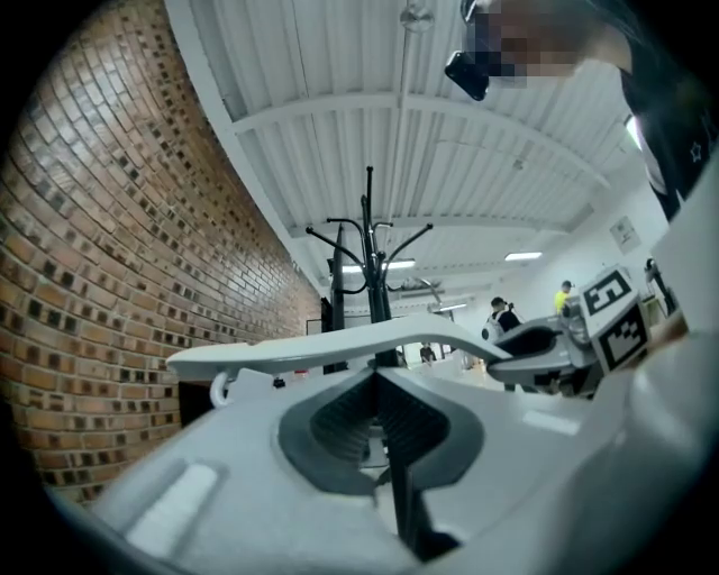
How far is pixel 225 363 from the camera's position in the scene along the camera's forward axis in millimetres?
77

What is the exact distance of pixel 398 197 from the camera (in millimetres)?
1855

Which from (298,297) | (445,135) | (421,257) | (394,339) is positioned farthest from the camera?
(421,257)

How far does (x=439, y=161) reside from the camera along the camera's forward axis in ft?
4.686

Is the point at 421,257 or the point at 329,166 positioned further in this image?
the point at 421,257

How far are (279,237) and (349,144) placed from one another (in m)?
1.171

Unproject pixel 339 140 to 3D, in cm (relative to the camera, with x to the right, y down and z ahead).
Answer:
(-23.2, -127.3, 121.7)

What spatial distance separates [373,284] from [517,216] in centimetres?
319.6

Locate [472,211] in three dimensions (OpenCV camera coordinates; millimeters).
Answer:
(1519, -1060, 2092)

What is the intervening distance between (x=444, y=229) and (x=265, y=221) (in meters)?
2.323

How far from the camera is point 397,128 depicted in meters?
1.133

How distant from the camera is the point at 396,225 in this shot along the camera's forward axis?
212.1 cm

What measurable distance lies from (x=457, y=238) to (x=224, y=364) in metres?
3.183

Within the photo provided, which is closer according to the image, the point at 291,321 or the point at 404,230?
the point at 291,321

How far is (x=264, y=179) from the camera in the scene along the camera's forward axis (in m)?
1.410

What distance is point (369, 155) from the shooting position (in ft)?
4.508

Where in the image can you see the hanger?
(292, 350)

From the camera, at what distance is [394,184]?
1565mm
